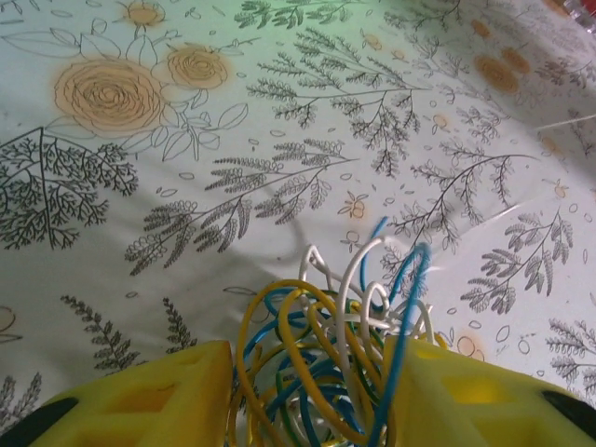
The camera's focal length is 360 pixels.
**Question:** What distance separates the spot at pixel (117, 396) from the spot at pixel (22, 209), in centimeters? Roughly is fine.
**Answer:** 8 centimeters

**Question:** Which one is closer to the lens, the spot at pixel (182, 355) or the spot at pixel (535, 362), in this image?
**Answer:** the spot at pixel (182, 355)

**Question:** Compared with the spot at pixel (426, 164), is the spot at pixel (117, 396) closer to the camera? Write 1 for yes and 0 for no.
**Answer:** 1

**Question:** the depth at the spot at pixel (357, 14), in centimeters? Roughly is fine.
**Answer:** 24 centimeters

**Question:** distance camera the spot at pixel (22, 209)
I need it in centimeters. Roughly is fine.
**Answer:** 11 centimeters

